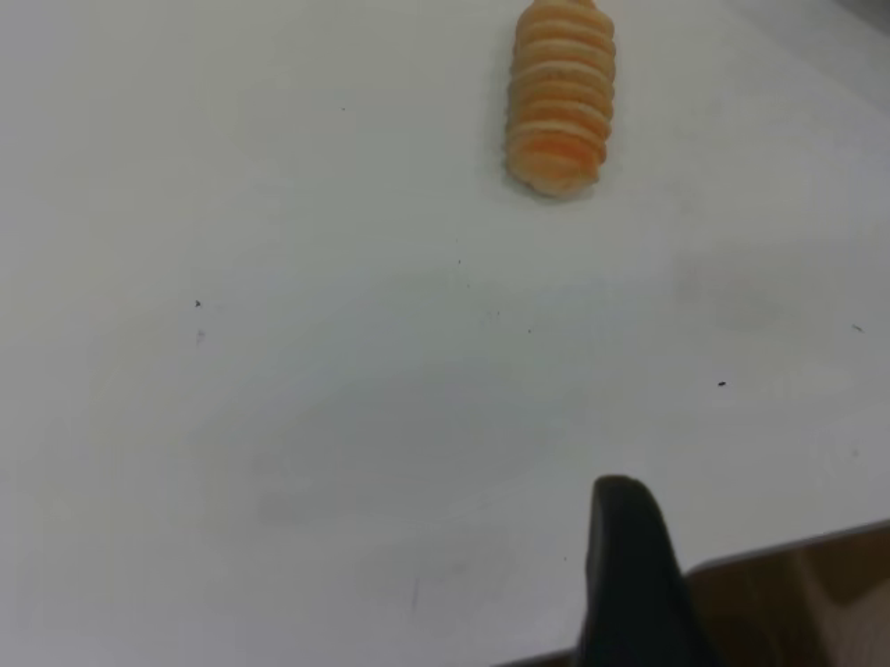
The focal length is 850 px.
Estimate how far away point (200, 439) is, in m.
0.455
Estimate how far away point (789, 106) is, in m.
0.549
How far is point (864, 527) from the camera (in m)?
0.426
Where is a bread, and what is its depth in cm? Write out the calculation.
Pixel: (563, 52)
Edge pixels: (509, 94), (610, 101)
Span in pixels = √((610 − 509)² + (101 − 94)²) = 101 px
True span ≈ 6.2 cm
Depth = focal length × true span / span in pixels = 850 × 6.2 / 101 = 52.2 cm
